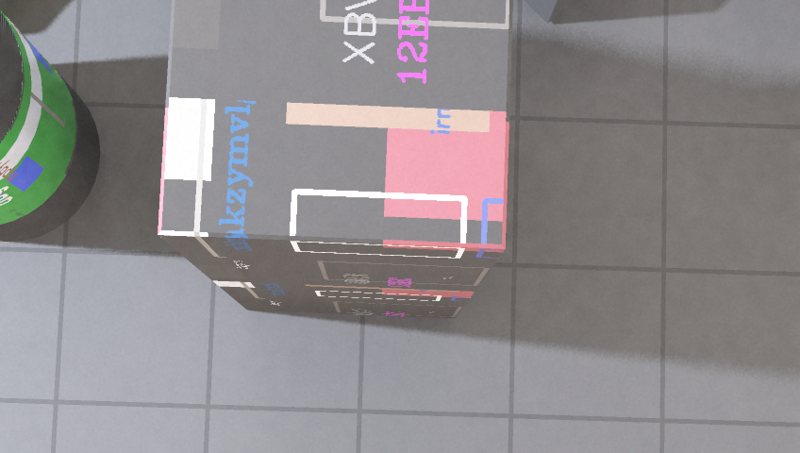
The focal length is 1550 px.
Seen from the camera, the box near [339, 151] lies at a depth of 31.2 cm.
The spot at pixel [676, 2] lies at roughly 53.5 cm from the camera.
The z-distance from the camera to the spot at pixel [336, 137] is 31.2 cm.
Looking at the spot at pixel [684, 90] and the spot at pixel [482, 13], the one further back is the spot at pixel [684, 90].
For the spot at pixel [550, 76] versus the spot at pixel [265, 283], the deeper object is the spot at pixel [550, 76].
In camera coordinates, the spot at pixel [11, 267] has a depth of 52.1 cm.
